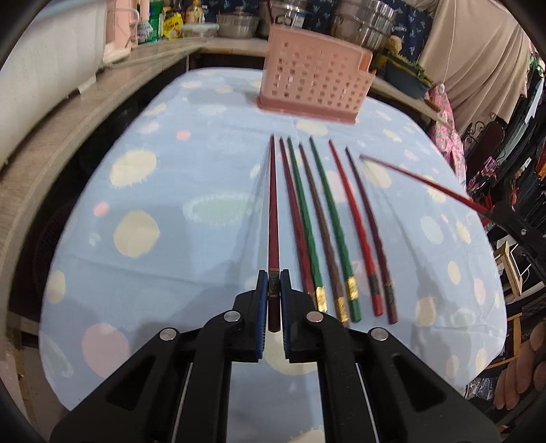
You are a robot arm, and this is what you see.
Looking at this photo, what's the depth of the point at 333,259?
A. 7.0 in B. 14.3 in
A.
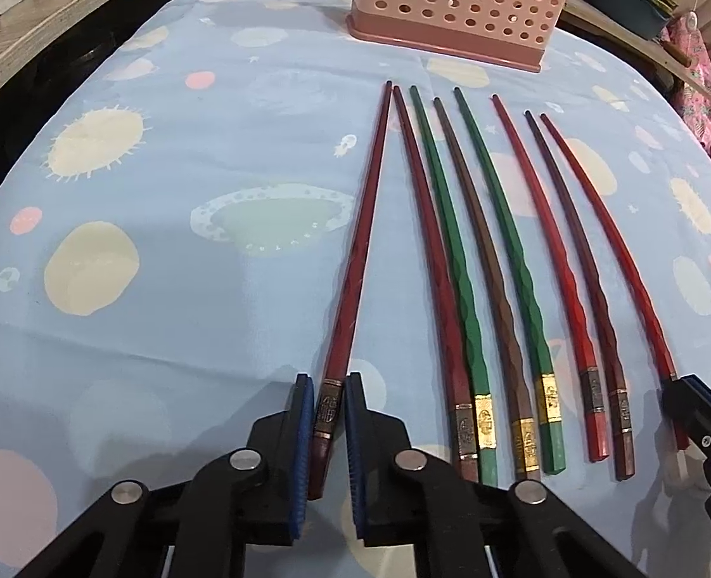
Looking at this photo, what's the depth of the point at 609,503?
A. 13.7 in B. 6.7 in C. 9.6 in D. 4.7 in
D.
